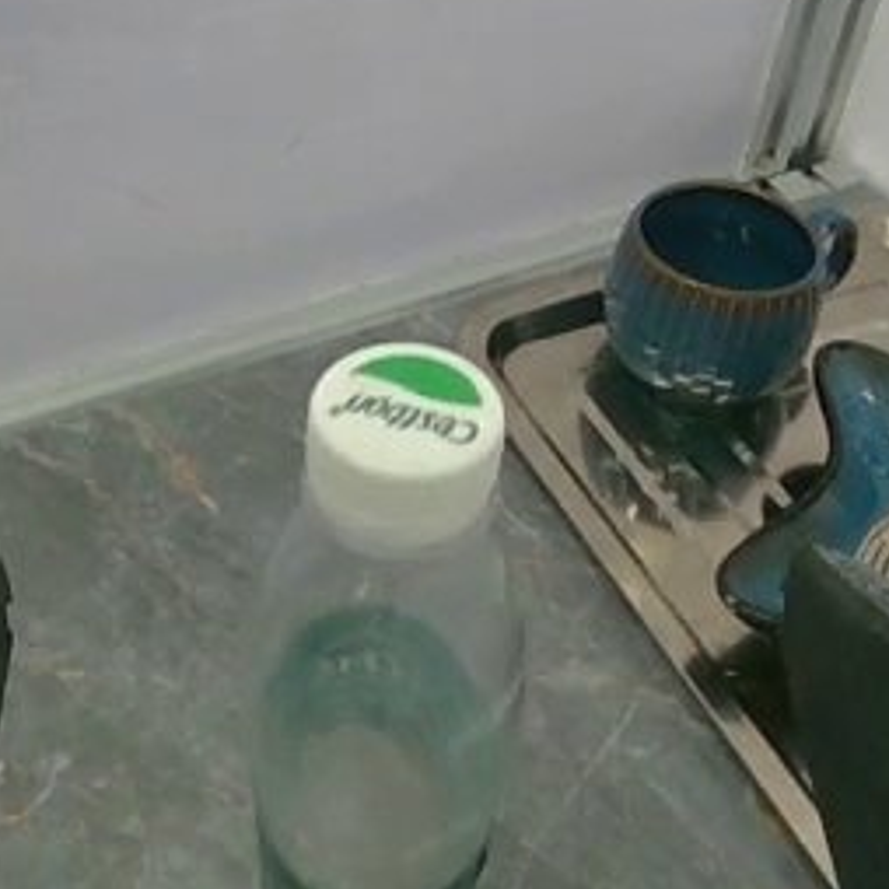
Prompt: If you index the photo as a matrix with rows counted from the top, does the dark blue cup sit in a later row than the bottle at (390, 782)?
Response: no

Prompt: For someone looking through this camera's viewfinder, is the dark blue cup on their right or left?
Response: right

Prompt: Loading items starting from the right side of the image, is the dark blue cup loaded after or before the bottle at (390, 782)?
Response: before

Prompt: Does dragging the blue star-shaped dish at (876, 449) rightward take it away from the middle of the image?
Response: yes

